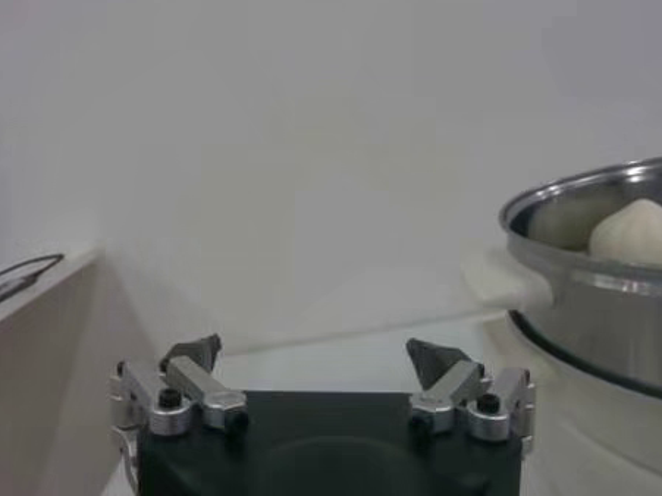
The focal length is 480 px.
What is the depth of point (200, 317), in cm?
73.8
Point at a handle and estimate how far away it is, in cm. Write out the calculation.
Location: (508, 286)
Endpoints: (464, 279), (546, 279)
Span in the image = 546 - 464 = 82 px
True span ≈ 5.2 cm
Distance from the camera = focal length * true span / span in the image = 480 * 5.2 / 82 = 30.4 cm
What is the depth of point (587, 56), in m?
0.60
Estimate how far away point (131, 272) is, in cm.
73.0
